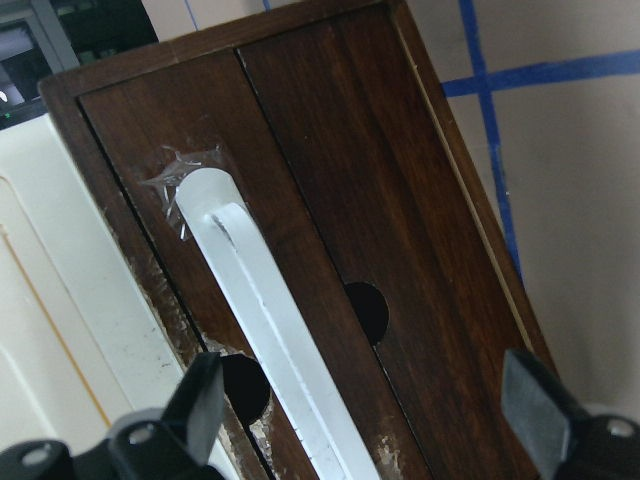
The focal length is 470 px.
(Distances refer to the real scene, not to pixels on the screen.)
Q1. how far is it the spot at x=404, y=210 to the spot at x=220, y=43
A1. About 137 millimeters.

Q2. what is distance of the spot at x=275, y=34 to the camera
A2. About 256 millimeters.

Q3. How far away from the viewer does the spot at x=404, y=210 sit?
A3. About 278 millimeters.

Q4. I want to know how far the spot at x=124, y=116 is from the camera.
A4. About 226 millimeters.

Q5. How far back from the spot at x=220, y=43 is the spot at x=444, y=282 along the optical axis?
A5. About 40 millimeters.

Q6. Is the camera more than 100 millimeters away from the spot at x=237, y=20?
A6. Yes.

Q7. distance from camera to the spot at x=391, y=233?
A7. About 274 millimeters.

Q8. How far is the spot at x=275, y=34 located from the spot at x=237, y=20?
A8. About 21 millimeters.

